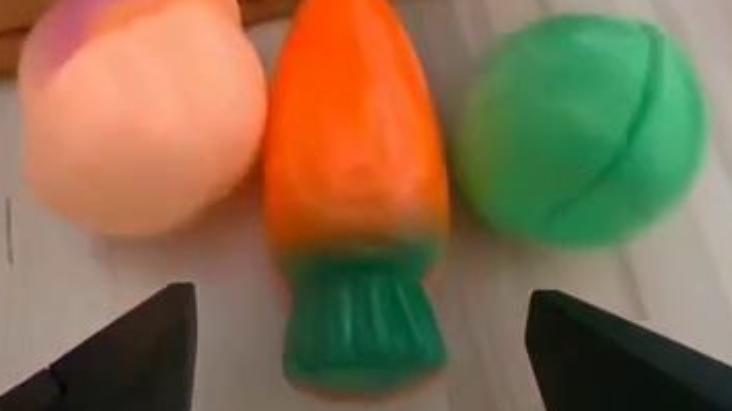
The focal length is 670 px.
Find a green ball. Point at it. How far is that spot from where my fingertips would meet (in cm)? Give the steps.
Where the fingertips would meet: at (357, 315), depth: about 10.9 cm
Green ball: at (584, 130), depth: about 12.3 cm
Forward = object depth - fingertip depth = 12.3 - 10.9 = 1.4 cm
Right of the fingertips: about 4.4 cm
Down from the fingertips: about -3.2 cm
Total distance = sqrt(forward^2 + right^2 + down^2) = sqrt(1.4^2 + 4.4^2 + (-3.2)^2) = 5.6 cm
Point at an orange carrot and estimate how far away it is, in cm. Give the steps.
Location: (356, 136)
Edges: (264, 181), (449, 181)
Span in the image = 449 - 264 = 185 px
Real span: about 3.6 cm
Depth = focal length * real span / span in the image = 670 * 3.6 / 185 = 13.0 cm
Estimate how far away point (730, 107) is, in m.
0.177
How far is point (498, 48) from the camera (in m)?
0.139
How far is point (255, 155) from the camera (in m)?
0.136
